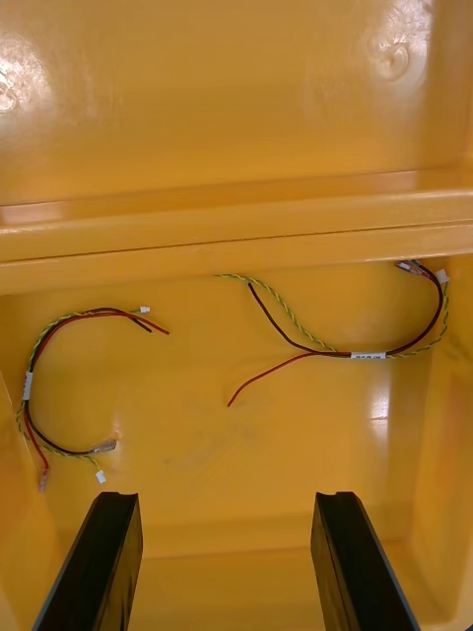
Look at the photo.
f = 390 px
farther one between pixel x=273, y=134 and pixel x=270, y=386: Pixel x=270, y=386.
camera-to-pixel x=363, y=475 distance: 0.311 metres.
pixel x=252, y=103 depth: 0.208 metres.
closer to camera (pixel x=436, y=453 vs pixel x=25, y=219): Pixel x=25, y=219.
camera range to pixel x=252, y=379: 0.268 metres.
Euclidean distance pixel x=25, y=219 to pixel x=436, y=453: 0.306 metres.
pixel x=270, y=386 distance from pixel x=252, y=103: 0.179 metres.
